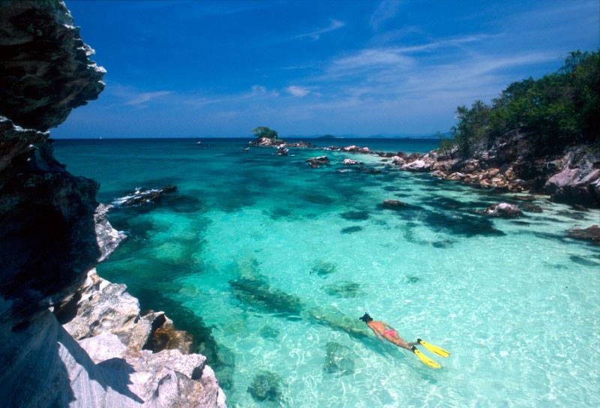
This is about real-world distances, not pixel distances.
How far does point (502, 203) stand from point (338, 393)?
1749 centimetres

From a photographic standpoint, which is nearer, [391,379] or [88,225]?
[88,225]

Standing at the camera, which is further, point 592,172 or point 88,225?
point 592,172

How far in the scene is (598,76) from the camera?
22.8 metres

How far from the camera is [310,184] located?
102 ft

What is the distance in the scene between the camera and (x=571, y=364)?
22.8 ft

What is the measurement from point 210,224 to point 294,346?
11293 mm

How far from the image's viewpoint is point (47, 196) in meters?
3.81

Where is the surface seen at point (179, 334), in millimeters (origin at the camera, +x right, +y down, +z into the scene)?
(-3024, 3288, 7504)

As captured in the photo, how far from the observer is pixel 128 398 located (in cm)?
464

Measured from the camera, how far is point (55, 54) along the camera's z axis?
3479mm

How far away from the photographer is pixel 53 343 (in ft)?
13.7

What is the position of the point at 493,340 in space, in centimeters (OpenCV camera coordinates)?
(509, 359, 788)

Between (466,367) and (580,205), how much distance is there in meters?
19.3

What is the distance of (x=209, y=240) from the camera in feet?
49.7

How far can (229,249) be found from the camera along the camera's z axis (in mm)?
14141

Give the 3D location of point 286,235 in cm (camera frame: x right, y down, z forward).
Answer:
(-70, 169, 1584)

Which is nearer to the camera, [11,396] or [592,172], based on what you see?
[11,396]

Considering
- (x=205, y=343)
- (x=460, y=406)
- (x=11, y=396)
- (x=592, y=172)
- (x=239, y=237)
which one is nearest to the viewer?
(x=11, y=396)

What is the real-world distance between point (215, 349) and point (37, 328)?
4.46 meters

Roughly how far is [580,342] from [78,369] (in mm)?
10896

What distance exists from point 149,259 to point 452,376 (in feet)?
38.1

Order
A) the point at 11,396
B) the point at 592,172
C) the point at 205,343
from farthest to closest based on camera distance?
the point at 592,172
the point at 205,343
the point at 11,396
